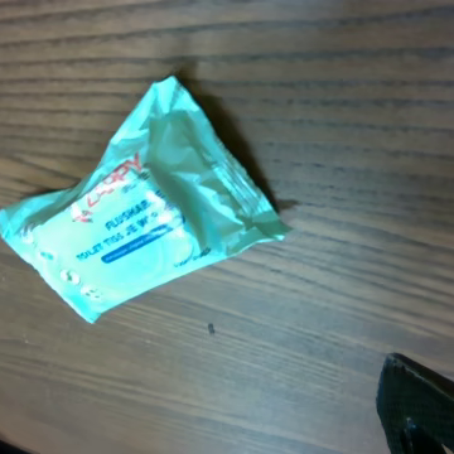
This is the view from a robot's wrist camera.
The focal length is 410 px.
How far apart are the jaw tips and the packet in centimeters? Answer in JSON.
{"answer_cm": 7.3}
